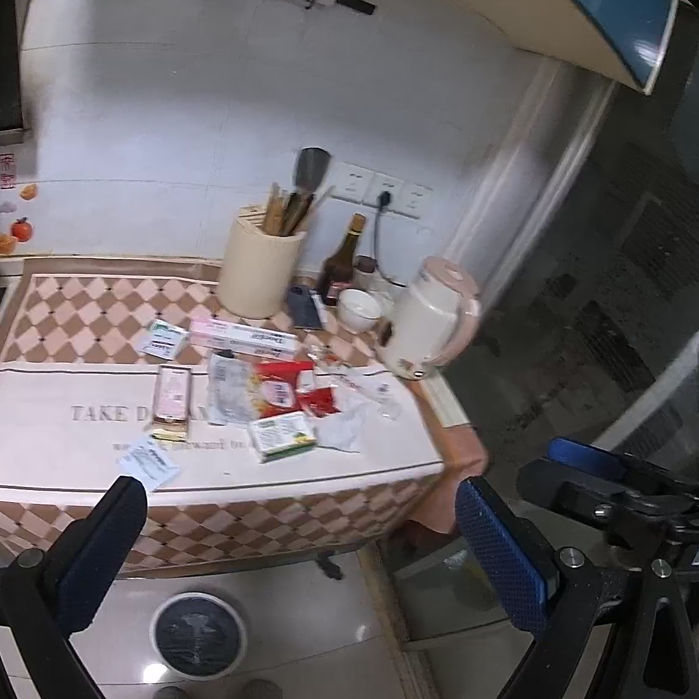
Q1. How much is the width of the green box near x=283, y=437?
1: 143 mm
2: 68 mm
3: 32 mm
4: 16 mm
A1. 2

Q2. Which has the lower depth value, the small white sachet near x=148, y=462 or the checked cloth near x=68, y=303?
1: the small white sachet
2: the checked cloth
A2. 1

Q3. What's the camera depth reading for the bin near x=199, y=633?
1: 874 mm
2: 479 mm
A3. 1

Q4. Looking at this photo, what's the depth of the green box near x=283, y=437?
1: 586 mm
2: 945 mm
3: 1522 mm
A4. 1

